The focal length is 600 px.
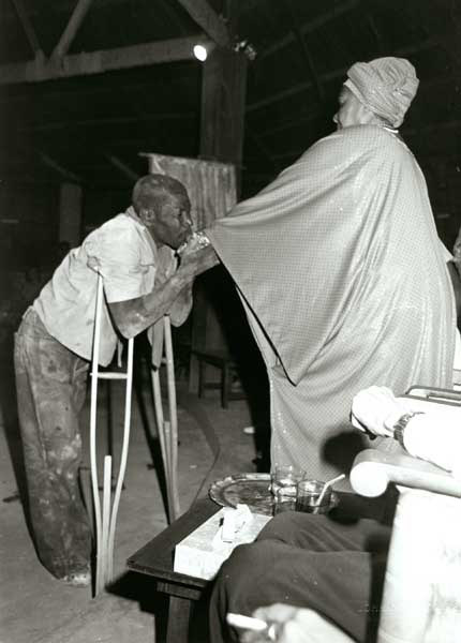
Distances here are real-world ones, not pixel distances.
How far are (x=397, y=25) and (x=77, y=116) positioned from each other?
19.9ft

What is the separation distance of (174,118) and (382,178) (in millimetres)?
8220

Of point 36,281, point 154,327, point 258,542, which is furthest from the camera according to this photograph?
point 36,281

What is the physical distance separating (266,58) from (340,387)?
6.64m

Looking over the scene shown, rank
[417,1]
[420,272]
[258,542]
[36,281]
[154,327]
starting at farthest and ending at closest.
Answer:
[36,281]
[417,1]
[154,327]
[420,272]
[258,542]

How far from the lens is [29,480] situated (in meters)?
3.23

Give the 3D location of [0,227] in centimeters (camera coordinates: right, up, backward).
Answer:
(-479, 195, -1248)

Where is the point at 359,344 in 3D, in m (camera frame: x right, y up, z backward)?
(0.53, -0.10, -2.47)

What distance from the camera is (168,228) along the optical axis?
3133 millimetres

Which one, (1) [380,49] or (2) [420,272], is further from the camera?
(1) [380,49]

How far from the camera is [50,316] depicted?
10.3 feet

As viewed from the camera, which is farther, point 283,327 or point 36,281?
point 36,281

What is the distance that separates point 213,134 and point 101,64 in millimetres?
1626

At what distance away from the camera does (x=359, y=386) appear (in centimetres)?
250

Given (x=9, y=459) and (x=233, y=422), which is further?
(x=233, y=422)

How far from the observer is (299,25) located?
7020 mm

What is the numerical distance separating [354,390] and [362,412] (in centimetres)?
126

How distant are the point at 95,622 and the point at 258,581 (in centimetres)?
144

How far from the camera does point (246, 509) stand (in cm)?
199

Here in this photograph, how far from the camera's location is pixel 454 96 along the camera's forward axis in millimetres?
7254

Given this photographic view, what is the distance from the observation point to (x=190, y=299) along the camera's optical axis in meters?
3.23

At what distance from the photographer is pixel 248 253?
257cm

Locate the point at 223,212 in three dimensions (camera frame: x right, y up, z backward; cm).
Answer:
(-6, 99, -545)
